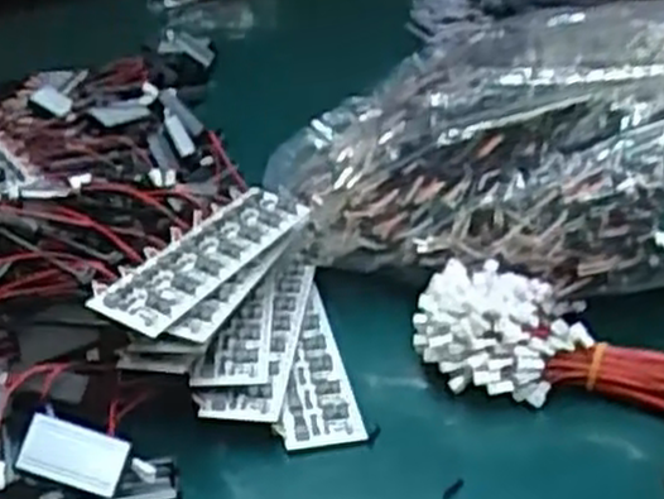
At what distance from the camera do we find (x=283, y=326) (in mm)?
565

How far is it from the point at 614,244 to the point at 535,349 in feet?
0.257

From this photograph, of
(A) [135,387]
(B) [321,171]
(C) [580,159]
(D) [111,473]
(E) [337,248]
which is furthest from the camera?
(B) [321,171]

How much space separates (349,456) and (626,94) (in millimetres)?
265

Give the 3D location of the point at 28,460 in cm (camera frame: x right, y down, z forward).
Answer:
(-14.3, 10.0, 44.4)

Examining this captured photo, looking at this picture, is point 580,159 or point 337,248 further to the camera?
point 337,248

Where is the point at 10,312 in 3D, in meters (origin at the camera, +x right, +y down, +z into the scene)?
(-0.171, 0.034, 0.503)

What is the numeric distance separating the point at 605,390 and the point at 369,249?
17.3 cm

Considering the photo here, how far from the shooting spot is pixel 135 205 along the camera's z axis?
22.16 inches

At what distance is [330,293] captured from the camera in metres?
0.647

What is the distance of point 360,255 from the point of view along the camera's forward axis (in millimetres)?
612

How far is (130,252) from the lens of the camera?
0.506 metres

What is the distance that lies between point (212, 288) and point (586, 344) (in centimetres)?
19.0

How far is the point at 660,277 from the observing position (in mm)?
554

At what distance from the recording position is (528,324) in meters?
0.510

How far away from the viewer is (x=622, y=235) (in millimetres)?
535

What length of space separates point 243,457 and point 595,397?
0.177 metres

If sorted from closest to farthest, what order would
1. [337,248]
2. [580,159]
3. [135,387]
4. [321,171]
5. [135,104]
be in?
[135,387]
[580,159]
[337,248]
[321,171]
[135,104]

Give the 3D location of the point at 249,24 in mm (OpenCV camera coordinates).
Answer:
(-128, -346, 1496)

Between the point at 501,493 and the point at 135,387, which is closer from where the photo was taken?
the point at 501,493

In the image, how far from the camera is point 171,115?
2.785 feet

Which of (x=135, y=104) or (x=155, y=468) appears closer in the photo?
(x=155, y=468)

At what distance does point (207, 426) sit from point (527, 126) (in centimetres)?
26.8
